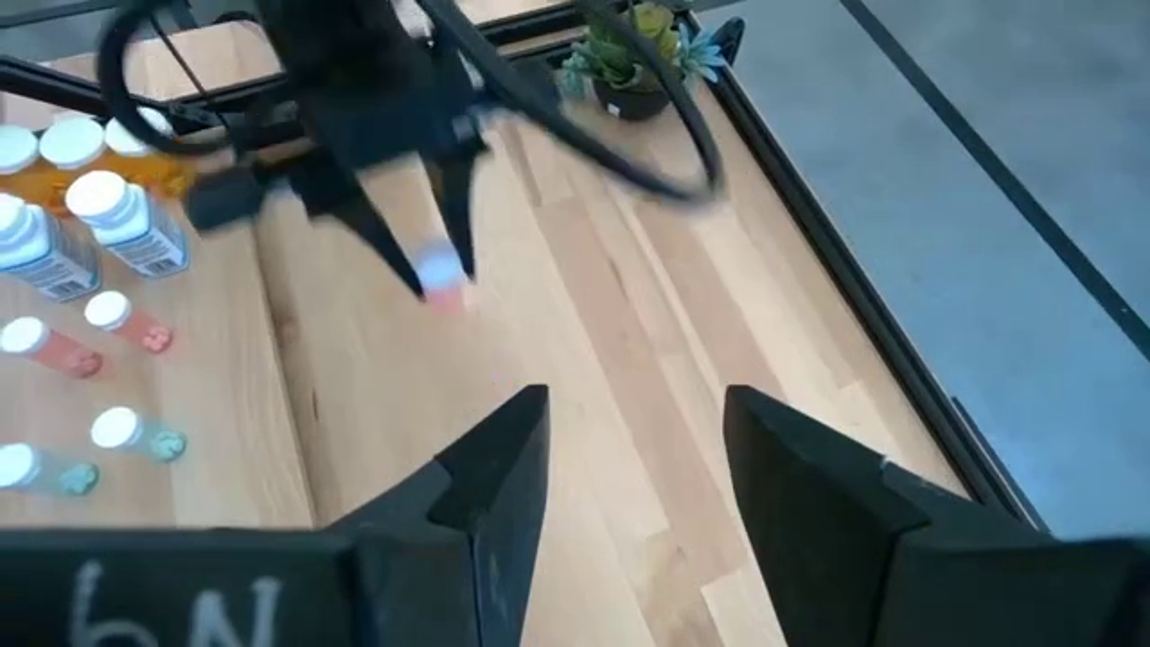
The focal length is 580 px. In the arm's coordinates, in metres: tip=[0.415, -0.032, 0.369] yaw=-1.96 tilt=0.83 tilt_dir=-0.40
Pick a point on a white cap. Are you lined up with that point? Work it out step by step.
White cap: at (110, 306)
Going straight down, the gripper lands at: (576, 564)
Error right in the image ≈ -0.327 m
Error up in the image ≈ 0.152 m
Image right, in the arm's axes = (cos(yaw), sin(yaw)) = (cos(-1.96), sin(-1.96)) = (-0.379, -0.925)
Image up, in the arm's axes = (-sin(yaw), cos(yaw)) = (0.925, -0.379)
Move = error right × image right + error up × image up = -0.327 × (-0.379, -0.925) + 0.152 × (0.925, -0.379) = (0.265, 0.245) m
Goal = tip + move = (0.415, -0.032) + (0.265, 0.245) = (0.680, 0.213) m
Distance to move = √(0.265² + 0.245²) = 0.361 m
Lined up (within 0.02 m)? 0.361 ≥ 0.02, so no
